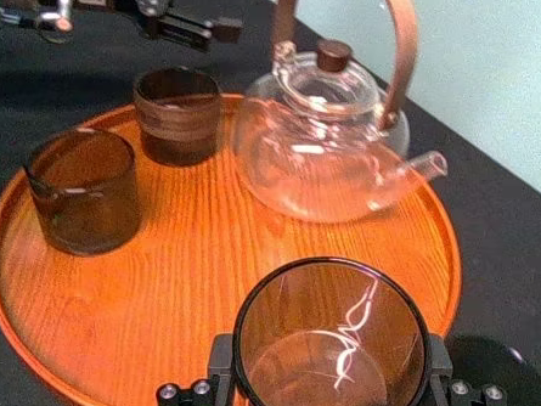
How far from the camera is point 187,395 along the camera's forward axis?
0.505 ft

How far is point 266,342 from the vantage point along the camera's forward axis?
195 millimetres

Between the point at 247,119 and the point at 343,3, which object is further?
the point at 343,3

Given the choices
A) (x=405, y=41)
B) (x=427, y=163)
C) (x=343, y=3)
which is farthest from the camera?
(x=343, y=3)

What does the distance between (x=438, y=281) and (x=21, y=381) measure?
0.882 feet

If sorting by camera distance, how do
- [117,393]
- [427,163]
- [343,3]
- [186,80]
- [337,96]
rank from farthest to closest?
[343,3]
[186,80]
[337,96]
[427,163]
[117,393]

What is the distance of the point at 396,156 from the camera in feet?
1.137

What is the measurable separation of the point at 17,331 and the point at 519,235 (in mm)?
375

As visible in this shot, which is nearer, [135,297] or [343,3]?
[135,297]

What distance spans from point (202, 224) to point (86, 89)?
23.4cm

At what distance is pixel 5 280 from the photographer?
0.312 metres

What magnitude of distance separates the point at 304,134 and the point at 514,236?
203 millimetres

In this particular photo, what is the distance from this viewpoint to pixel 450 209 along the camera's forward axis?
408mm

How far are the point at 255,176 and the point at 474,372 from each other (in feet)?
0.668

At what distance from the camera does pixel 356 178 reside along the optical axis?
0.341 meters

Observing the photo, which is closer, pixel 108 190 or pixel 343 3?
pixel 108 190

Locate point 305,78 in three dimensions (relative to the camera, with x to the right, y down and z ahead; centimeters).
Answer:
(2.6, -9.2, 35.4)

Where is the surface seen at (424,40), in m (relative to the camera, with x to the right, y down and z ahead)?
(0.173, -0.182, 0.525)

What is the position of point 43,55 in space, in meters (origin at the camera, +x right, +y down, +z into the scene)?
(-0.249, -0.163, 0.548)

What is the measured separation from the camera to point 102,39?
0.593m

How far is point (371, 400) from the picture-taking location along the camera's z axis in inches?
7.26

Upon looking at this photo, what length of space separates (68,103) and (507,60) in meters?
0.426

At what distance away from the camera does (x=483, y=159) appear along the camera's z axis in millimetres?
474
